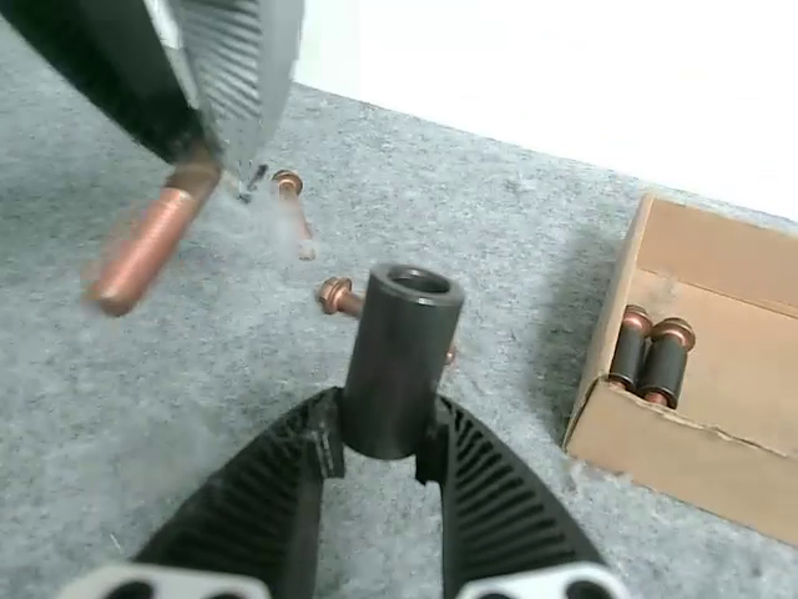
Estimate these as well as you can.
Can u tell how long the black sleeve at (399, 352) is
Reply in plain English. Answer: close to 4.0 cm
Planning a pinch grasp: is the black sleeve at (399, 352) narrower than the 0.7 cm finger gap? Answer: No
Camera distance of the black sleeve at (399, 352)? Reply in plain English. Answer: That's 10.4 cm.
